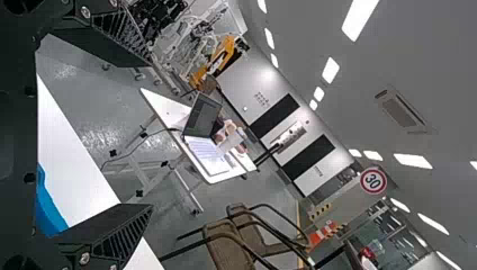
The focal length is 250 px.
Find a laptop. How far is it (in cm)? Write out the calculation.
Pixel: (204, 104)
Edge pixels: (198, 95), (211, 176)
Size in the image = √((211 - 198)² + (176 - 95)²) = 82 px
True size ≈ 39.6 cm
Depth = focal length × true size / size in the image = 250 × 39.6 / 82 = 120.7 cm
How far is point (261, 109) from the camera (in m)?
9.01
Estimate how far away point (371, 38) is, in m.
3.20
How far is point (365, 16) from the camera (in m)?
2.82
